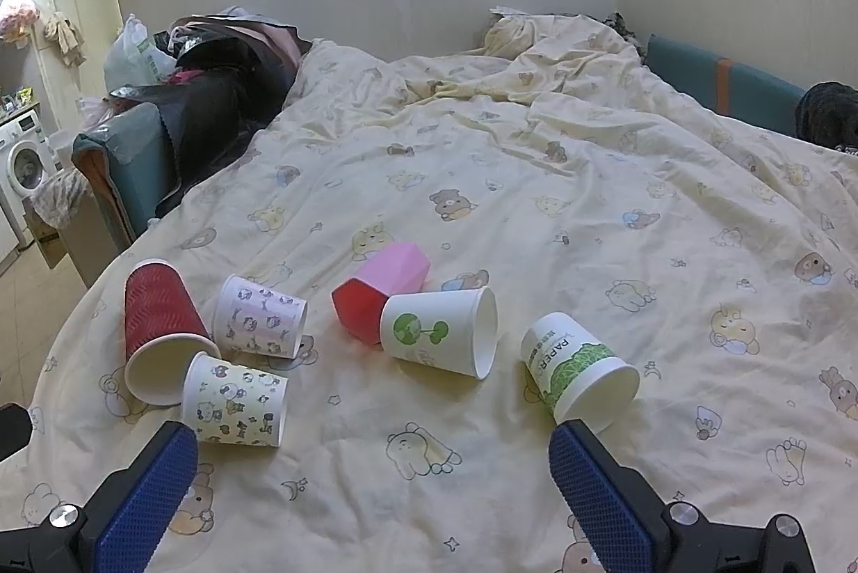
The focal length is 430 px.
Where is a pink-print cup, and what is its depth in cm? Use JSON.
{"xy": [261, 316], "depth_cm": 34.8}
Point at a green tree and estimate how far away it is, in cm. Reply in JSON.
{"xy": [439, 329], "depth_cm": 31.1}
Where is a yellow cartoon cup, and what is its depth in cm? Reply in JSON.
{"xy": [237, 401], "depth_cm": 28.2}
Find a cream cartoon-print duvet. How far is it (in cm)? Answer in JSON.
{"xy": [598, 202], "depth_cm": 49.5}
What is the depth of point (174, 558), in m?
0.231
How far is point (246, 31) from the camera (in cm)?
109.1
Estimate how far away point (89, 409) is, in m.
0.325
